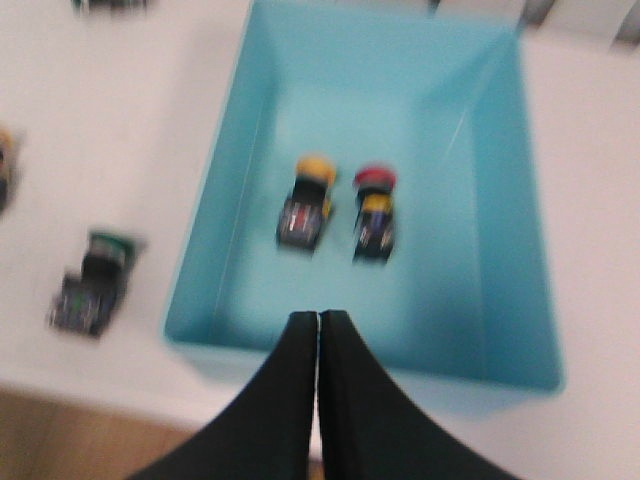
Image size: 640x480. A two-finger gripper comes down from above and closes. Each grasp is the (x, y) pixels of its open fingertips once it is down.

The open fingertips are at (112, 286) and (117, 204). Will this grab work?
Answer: No

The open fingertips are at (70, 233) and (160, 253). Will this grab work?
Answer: Yes

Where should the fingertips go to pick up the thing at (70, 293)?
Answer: [[52, 285], [138, 288]]

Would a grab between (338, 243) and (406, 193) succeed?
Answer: Yes

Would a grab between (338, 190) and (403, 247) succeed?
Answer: Yes

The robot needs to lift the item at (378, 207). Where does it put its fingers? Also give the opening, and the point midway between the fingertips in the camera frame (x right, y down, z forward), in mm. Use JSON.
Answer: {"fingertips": [[341, 217], [398, 223]], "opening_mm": 51, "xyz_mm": [47, -7, 434]}

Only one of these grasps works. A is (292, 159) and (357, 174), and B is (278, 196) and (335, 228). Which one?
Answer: B

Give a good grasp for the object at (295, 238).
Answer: [[276, 202], [338, 219]]

